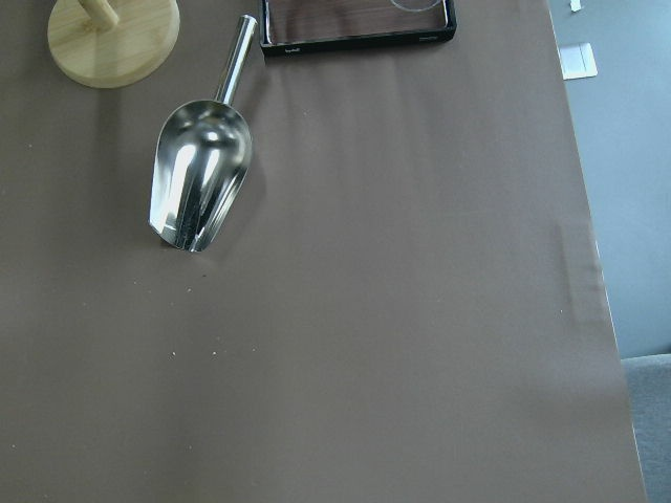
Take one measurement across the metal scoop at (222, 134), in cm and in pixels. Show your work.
Actual size ≈ 8.5 cm
Edges: (170, 117), (252, 144)
Size in pixels = sqrt((252 - 170)^2 + (144 - 117)^2) = 86 px
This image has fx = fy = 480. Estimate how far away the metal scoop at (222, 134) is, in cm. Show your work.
Distance from the camera = focal length * actual size / size in pixels = 480 * 8.5 / 86 = 47.4 cm
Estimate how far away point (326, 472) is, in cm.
43.7
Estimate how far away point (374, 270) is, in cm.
47.5
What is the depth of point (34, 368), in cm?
47.1
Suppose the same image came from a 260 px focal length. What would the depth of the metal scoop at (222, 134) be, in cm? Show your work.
Distance from the camera = focal length * actual size / size in pixels = 260 * 8.5 / 86 = 25.7 cm
